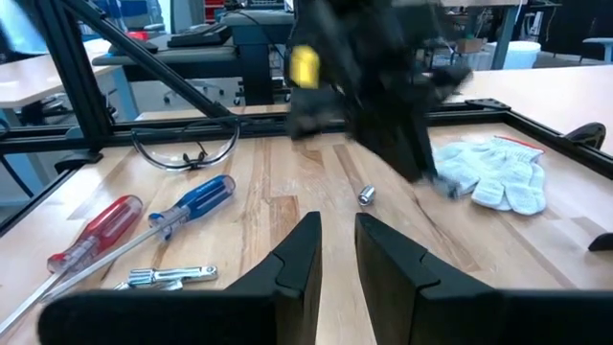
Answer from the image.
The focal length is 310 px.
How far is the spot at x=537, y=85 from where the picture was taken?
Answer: 85.4 cm, roughly.
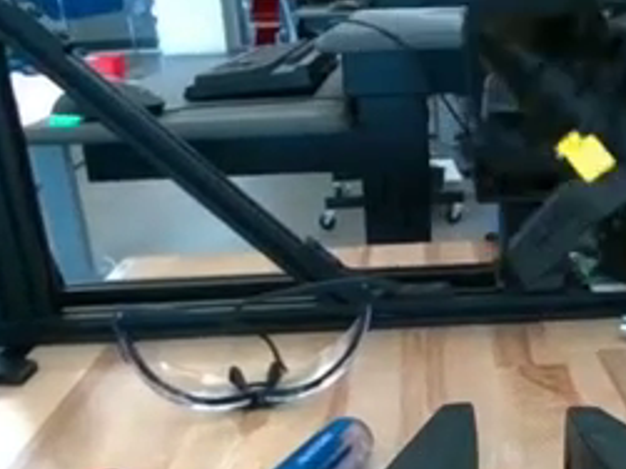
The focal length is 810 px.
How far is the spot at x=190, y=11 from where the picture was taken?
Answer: 458.9 cm, roughly.
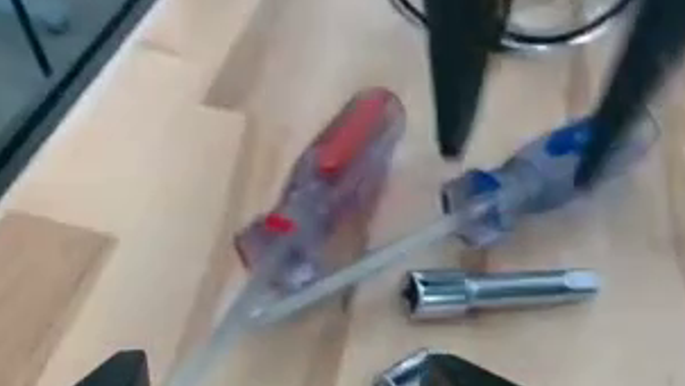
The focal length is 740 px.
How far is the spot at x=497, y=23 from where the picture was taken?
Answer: 24.1 cm, roughly.
